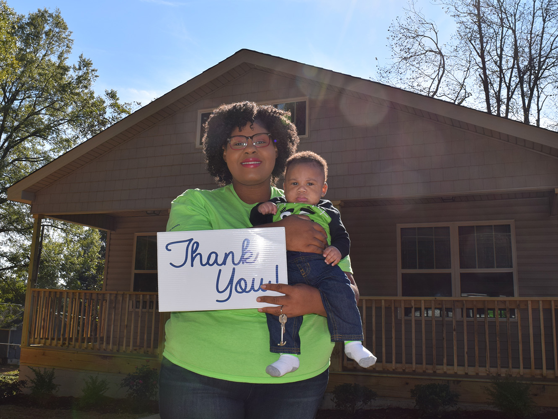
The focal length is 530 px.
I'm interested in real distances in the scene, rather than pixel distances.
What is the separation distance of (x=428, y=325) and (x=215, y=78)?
5665 millimetres

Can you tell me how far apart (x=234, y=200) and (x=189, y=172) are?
7.38m

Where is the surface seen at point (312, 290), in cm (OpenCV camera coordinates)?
(10, 25, 165)

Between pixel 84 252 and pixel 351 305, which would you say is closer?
pixel 351 305

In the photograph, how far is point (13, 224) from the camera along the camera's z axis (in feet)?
74.4

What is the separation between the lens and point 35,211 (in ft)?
32.9

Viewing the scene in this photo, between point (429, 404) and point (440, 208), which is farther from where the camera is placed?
point (440, 208)

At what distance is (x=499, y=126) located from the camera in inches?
282

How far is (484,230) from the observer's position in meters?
9.07

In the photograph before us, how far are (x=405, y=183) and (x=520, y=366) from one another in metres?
2.83

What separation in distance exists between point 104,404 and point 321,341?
7.54 metres

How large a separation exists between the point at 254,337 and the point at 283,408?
0.22m

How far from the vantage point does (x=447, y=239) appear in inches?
363

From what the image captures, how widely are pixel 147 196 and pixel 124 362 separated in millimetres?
2845

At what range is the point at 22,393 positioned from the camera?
30.5ft

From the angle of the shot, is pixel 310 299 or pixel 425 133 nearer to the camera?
pixel 310 299

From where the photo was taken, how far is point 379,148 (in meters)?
8.05

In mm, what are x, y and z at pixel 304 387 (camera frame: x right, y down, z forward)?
(79, 542, 1622)

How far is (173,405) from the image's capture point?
1.48 m

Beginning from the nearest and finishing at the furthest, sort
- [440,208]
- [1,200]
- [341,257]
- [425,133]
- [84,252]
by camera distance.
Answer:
1. [341,257]
2. [425,133]
3. [440,208]
4. [1,200]
5. [84,252]

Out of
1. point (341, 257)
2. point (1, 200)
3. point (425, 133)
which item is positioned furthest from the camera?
point (1, 200)

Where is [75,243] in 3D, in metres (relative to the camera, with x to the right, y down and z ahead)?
(-9.32, 1.55, 24.12)

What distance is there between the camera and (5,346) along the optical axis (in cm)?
3993
